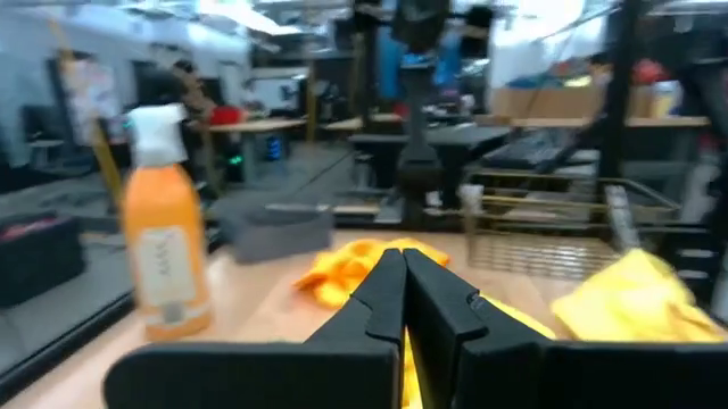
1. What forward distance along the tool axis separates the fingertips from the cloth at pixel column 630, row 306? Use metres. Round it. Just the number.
0.22
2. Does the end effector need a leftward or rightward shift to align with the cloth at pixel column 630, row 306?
right
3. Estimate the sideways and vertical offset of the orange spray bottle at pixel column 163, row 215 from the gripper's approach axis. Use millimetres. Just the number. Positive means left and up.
226, -84
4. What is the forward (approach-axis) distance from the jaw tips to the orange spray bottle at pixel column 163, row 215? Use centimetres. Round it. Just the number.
26
